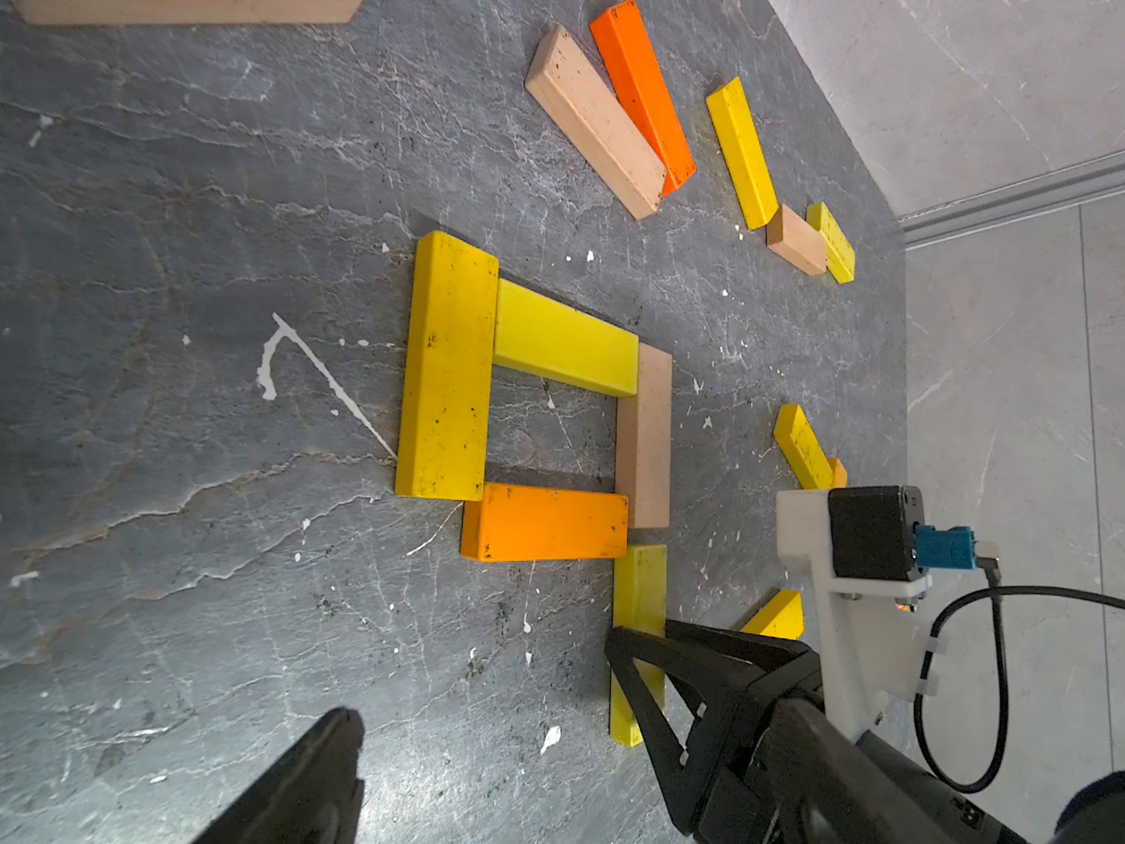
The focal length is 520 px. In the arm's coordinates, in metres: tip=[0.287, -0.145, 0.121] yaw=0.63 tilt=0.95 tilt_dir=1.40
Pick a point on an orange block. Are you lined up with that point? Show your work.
Orange block: pixel (527, 524)
Spot straight below the gripper: (337, 645)
Error right in the picture ≈ 0.067 m
Error up in the picture ≈ 0.037 m
Picture right, in the arm's axes = (cos(yaw), sin(yaw)) = (cos(0.63), sin(0.63)) = (0.808, 0.589)
Picture up, in the arm's axes = (-sin(yaw), cos(yaw)) = (-0.589, 0.808)
Move = error right × picture right + error up × picture up = 0.067 × (0.808, 0.589) + 0.037 × (-0.589, 0.808) = (0.032, 0.069) m
Goal = tip + move = (0.287, -0.145) + (0.032, 0.069) = (0.319, -0.076) m
Length of the move = √(0.032² + 0.069²) = 0.076 m
Lined up (within 0.02 m)? 0.076 ≥ 0.02, so no
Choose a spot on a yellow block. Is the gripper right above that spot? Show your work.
Yellow block: pixel (552, 342)
Spot straight below the gripper: (337, 645)
Error right in the picture ≈ 0.077 m
Error up in the picture ≈ 0.109 m
Picture right, in the arm's axes = (cos(yaw), sin(yaw)) = (cos(0.63), sin(0.63)) = (0.808, 0.589)
Picture up, in the arm's axes = (-sin(yaw), cos(yaw)) = (-0.589, 0.808)
Move = error right × picture right + error up × picture up = 0.077 × (0.808, 0.589) + 0.109 × (-0.589, 0.808) = (-0.002, 0.133) m
Goal = tip + move = (0.287, -0.145) + (-0.002, 0.133) = (0.285, -0.012) m
Length of the move = √((-0.002)² + 0.133²) = 0.133 m
Lined up (within 0.02 m)? 0.133 ≥ 0.02, so no
